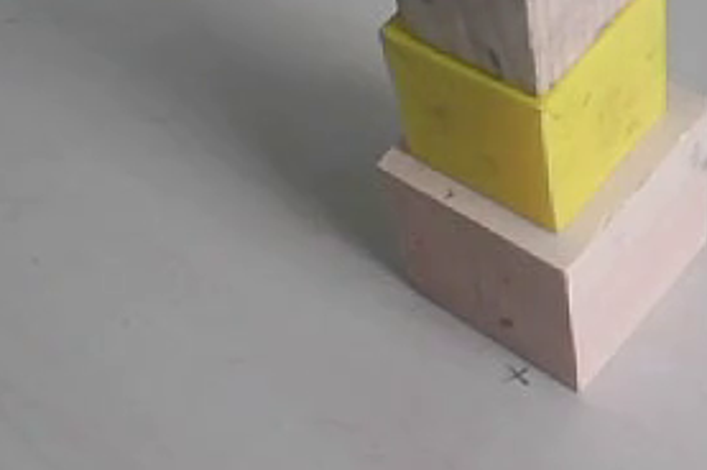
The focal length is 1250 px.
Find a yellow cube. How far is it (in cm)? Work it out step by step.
Position in the image: (534, 154)
Opposite edges: (403, 137), (664, 88)
Size in the image = sqrt((664 - 403)^2 + (137 - 88)^2) = 266 px
Physical size: about 8.3 cm
Depth = focal length * physical size / size in the image = 1250 * 8.3 / 266 = 39.0 cm
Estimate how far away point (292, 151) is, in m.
0.541
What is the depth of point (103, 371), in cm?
49.4
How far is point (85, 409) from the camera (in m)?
0.485
